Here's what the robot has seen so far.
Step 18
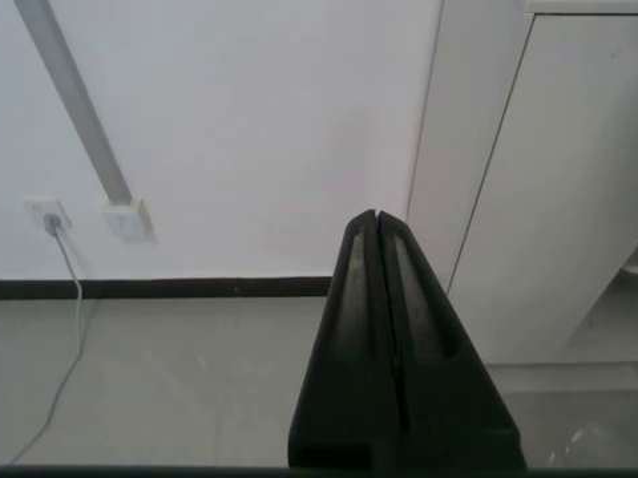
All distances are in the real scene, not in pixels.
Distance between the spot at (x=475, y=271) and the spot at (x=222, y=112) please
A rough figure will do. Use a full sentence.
Measured point to point, the spot at (x=475, y=271) and the spot at (x=222, y=112) are 45cm apart.
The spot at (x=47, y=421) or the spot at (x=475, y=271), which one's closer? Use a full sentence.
Depth-wise, of the spot at (x=475, y=271) and the spot at (x=47, y=421), the nearer is the spot at (x=475, y=271).
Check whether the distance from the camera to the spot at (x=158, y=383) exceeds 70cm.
yes
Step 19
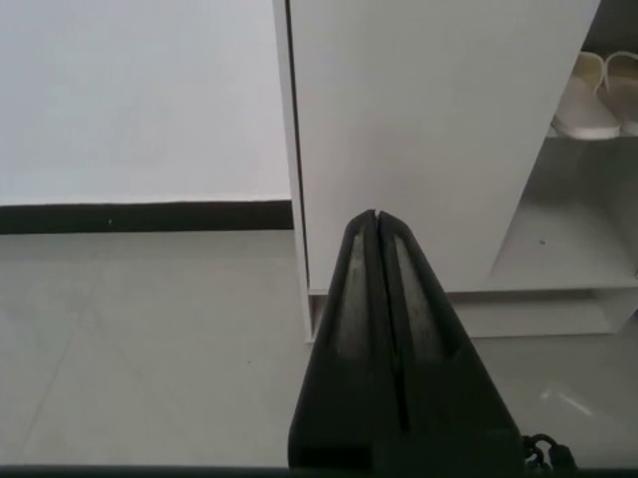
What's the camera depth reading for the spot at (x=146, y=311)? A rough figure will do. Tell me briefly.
The depth of the spot at (x=146, y=311) is 71cm.
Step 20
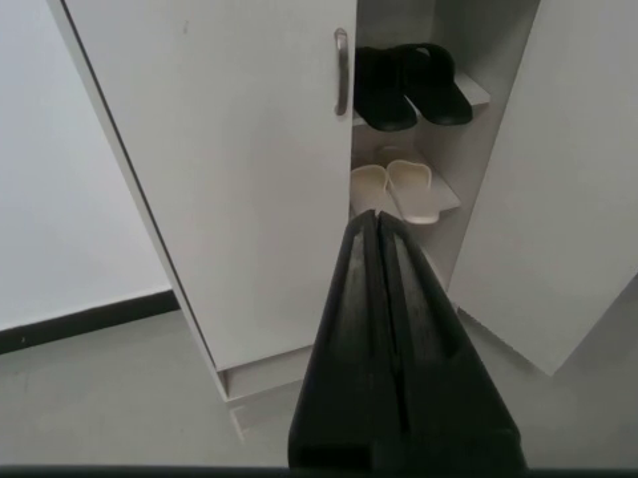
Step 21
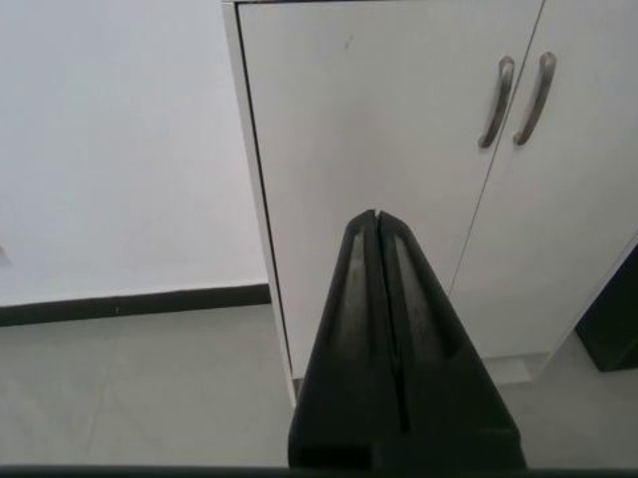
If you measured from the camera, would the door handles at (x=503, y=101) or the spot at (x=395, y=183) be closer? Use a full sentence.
For the door handles at (x=503, y=101) versus the spot at (x=395, y=183), closer to the camera is the door handles at (x=503, y=101).
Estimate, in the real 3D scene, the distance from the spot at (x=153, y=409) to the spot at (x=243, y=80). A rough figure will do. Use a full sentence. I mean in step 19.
The direct distance between the spot at (x=153, y=409) and the spot at (x=243, y=80) works out to 48cm.
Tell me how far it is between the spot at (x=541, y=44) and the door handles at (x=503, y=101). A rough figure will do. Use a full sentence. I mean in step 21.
Measured in 3D, the distance from the spot at (x=541, y=44) to the door handles at (x=503, y=101) is 5cm.
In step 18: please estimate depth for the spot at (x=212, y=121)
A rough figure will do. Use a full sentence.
Relative to the camera, the spot at (x=212, y=121) sits at a depth of 71cm.
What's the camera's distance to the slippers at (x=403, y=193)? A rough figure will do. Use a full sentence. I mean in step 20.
The distance from the camera to the slippers at (x=403, y=193) is 73cm.
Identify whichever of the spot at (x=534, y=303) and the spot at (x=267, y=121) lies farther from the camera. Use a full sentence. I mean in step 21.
Looking at the spot at (x=534, y=303) and the spot at (x=267, y=121), the one further back is the spot at (x=534, y=303).
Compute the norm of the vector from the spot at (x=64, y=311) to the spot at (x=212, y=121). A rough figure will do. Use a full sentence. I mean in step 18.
The Euclidean distance from the spot at (x=64, y=311) to the spot at (x=212, y=121) measures 61cm.
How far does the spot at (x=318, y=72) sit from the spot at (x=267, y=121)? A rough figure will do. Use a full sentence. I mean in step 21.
Going straight from the spot at (x=267, y=121) to the spot at (x=318, y=72) covers 6cm.
